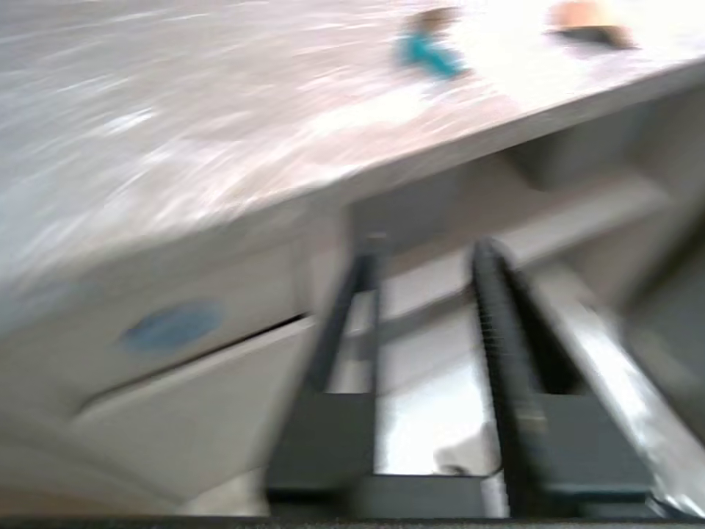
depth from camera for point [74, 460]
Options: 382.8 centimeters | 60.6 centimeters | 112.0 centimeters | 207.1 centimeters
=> 60.6 centimeters
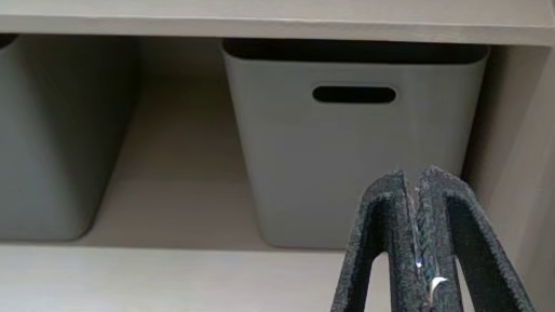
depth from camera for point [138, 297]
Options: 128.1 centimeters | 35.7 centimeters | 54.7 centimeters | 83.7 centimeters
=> 83.7 centimeters
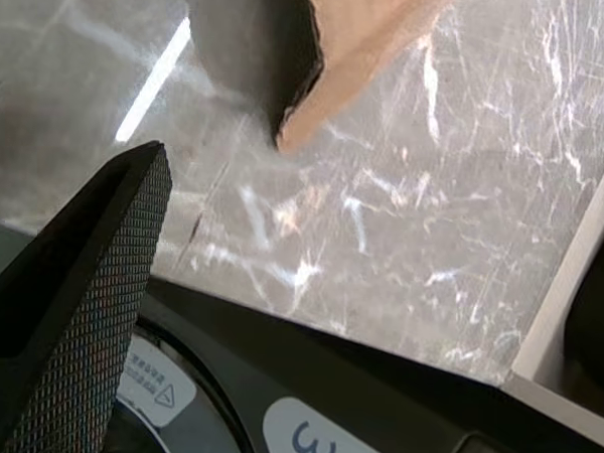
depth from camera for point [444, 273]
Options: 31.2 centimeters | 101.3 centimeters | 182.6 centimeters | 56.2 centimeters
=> 31.2 centimeters
